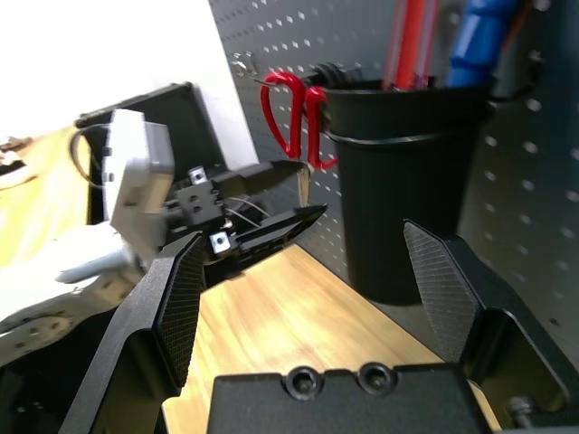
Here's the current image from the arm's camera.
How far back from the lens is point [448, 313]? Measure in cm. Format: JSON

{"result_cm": 10}

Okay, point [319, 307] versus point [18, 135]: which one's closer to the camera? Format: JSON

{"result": "point [319, 307]"}

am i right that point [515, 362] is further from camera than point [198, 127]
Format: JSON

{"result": false}

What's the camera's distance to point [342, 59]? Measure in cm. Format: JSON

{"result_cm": 30}

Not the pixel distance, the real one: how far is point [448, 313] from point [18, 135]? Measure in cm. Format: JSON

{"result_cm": 186}

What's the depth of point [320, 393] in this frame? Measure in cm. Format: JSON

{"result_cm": 6}

